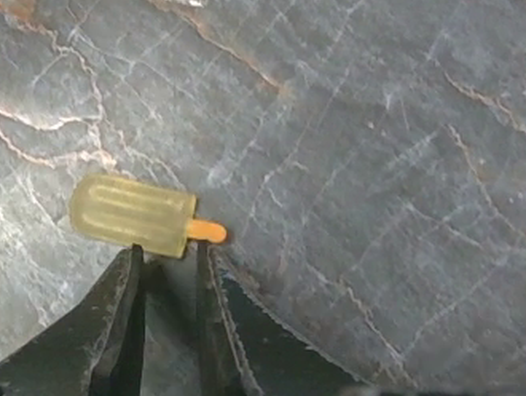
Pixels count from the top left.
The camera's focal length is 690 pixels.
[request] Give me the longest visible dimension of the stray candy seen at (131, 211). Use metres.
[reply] 0.037
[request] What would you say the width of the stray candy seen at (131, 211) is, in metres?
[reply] 0.014
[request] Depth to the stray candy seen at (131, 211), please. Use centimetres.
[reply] 15.6
